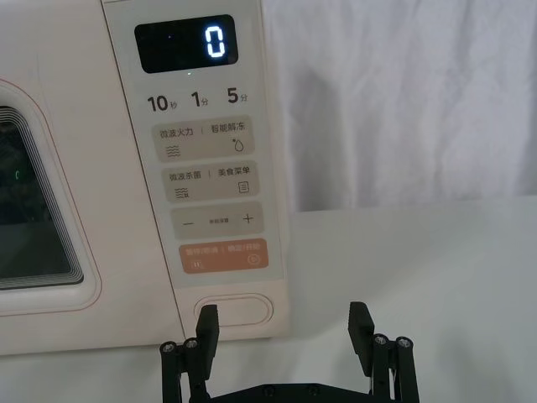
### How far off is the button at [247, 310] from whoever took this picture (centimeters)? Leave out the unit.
23.9

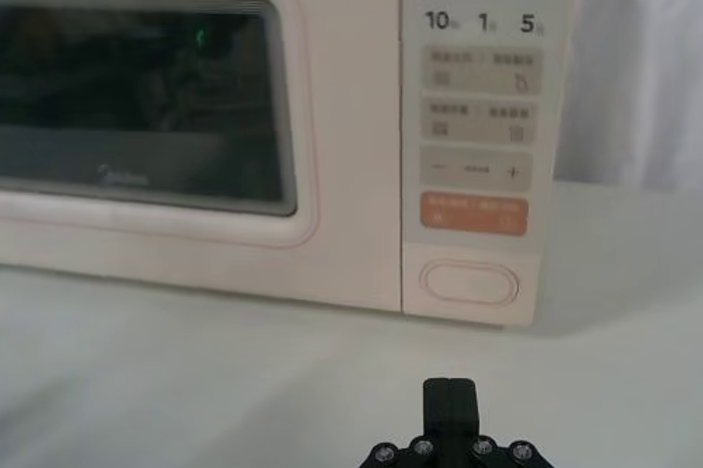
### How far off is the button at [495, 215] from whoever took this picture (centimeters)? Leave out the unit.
30.2

